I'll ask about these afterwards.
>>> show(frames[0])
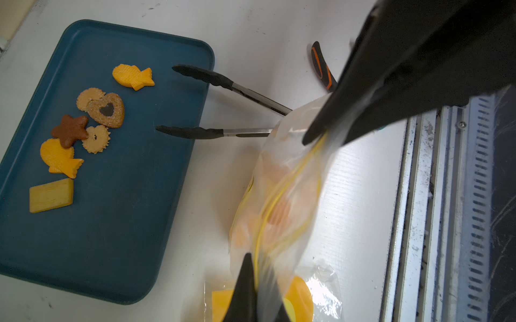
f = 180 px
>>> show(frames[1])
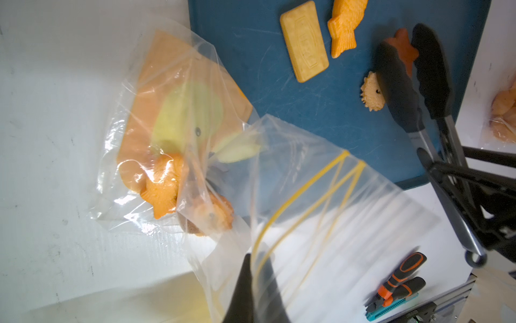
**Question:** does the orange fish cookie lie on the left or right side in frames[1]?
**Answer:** left

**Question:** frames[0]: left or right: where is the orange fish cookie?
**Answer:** left

